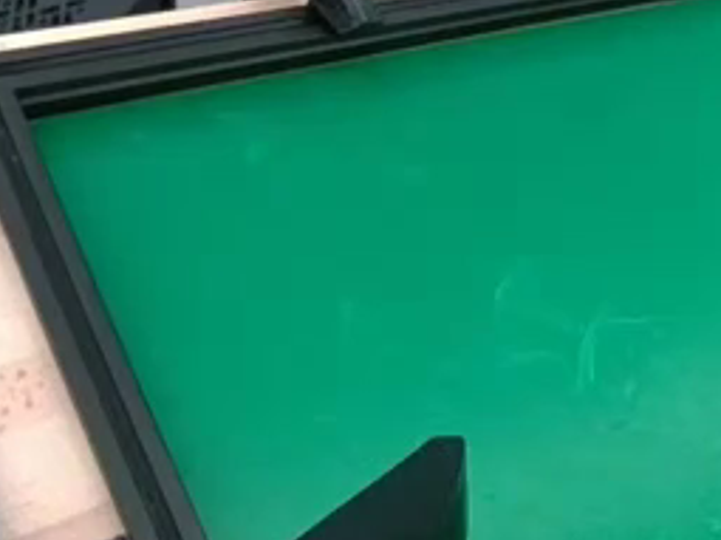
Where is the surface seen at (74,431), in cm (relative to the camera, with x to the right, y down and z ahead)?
(-9.5, 5.5, 33.0)

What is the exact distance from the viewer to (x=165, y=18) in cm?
42.2

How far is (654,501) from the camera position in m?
0.347

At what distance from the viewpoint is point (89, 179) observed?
38.4 centimetres

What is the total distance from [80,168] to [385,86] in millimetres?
139

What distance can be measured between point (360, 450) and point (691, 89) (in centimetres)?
27.6

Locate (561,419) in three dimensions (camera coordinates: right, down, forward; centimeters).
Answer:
(8.1, 6.0, 36.0)

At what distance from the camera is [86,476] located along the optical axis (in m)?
0.323

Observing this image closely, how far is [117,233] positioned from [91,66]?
74 millimetres

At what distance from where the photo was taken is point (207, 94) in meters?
0.416

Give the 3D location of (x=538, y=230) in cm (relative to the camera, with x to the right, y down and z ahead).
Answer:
(8.1, -1.8, 40.9)

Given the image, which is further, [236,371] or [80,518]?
[236,371]

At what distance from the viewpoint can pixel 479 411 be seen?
1.173ft

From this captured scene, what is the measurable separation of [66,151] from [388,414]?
16.5 centimetres

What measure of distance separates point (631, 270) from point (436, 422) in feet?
0.405

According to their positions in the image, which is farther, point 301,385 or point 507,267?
point 507,267

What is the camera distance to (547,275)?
0.396 metres

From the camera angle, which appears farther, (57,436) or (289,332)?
(289,332)

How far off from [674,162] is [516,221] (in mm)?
100

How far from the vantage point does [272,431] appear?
0.342 m

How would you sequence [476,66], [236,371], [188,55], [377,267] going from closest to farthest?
[236,371] < [377,267] < [188,55] < [476,66]

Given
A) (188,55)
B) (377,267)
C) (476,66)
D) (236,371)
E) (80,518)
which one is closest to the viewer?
(80,518)

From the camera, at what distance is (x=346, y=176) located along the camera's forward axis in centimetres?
40.6
